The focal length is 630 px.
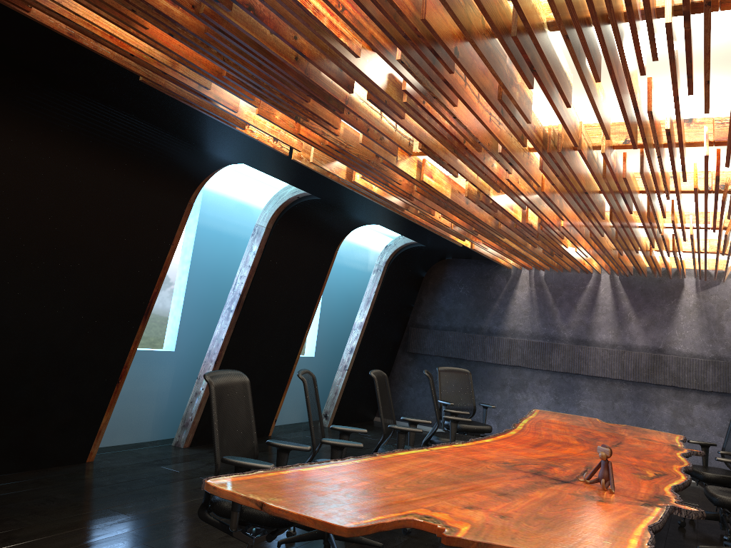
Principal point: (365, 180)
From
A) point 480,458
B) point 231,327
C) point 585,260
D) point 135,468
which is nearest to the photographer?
point 480,458

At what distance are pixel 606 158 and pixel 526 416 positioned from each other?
13.7ft

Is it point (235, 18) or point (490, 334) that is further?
point (490, 334)

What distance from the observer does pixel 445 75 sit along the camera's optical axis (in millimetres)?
3336

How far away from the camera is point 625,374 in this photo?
9800 mm

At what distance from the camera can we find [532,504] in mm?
3112

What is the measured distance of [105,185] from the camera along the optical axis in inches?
219

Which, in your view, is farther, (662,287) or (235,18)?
(662,287)

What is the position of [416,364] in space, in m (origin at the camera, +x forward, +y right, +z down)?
(11.42, 0.93, 3.36)

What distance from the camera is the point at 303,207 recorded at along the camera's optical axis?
25.5ft

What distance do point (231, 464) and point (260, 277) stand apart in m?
4.40

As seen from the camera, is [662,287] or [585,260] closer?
[585,260]

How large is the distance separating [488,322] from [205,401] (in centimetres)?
541

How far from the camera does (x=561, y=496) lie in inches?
132

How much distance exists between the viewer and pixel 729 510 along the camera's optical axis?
5.23 metres

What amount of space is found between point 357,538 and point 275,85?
10.6ft

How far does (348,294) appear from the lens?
11.7 m

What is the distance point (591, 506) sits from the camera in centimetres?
321

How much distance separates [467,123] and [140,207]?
342 centimetres

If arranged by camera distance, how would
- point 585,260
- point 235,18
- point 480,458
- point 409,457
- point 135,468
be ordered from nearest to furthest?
point 235,18, point 409,457, point 480,458, point 135,468, point 585,260

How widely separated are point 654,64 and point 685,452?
3764 mm

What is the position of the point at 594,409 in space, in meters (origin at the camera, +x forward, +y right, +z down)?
(9.90, 3.62, 3.62)

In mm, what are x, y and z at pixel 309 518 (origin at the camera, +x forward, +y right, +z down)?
(2487, -223, 1344)
